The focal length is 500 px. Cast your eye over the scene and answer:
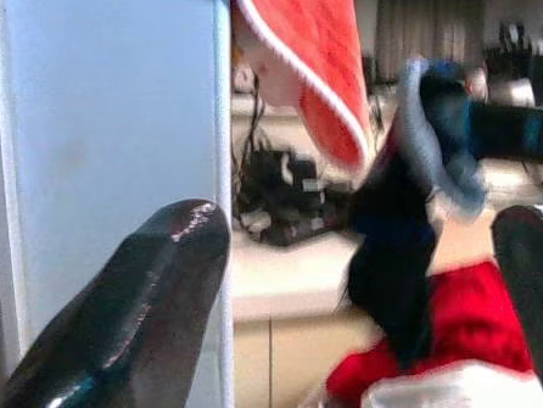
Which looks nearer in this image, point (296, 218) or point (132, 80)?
point (132, 80)

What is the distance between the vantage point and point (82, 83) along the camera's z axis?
0.339 meters

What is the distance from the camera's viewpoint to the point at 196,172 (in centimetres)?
37.6

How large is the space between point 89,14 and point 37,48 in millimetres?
39

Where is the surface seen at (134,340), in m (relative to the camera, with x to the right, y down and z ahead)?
(-0.016, 0.016, 0.063)

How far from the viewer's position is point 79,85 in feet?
1.111

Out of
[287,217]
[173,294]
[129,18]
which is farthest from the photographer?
[287,217]

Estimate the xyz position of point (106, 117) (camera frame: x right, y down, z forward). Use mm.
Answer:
(-112, -59, 348)

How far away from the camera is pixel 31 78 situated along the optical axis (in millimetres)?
328

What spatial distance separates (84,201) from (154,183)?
4.7cm

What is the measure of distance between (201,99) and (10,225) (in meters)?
0.152

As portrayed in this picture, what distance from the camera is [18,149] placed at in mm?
336

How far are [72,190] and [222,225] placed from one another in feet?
0.937

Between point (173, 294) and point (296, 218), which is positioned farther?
point (296, 218)

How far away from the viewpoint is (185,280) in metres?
0.078

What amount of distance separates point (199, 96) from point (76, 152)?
9.1 centimetres

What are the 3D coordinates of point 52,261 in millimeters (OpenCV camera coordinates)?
(-149, 39, 360)

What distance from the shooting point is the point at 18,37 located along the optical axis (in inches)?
12.72

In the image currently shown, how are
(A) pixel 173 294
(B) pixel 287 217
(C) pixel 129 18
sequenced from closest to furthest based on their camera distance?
(A) pixel 173 294 < (C) pixel 129 18 < (B) pixel 287 217

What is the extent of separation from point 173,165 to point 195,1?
11.7cm

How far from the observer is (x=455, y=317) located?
0.432m

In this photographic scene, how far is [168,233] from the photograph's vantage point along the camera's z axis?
0.082 meters
